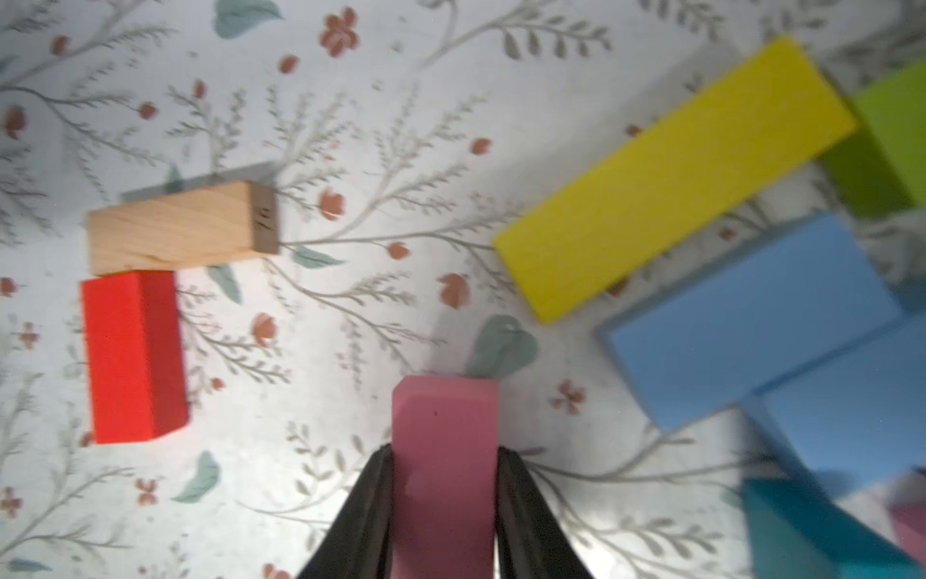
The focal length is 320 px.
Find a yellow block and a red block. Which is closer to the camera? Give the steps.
Yellow block: pixel (769, 117), depth ≈ 8.3 cm
Red block: pixel (130, 302), depth ≈ 12.3 cm
Comparison: 8.3 < 12.3
Closer: yellow block
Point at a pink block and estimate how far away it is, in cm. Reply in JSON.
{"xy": [445, 411], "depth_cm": 8.6}
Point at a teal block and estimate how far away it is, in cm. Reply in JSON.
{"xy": [808, 541], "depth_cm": 7.7}
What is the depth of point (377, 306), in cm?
11.9
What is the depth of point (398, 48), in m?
0.118
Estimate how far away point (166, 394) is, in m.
0.126
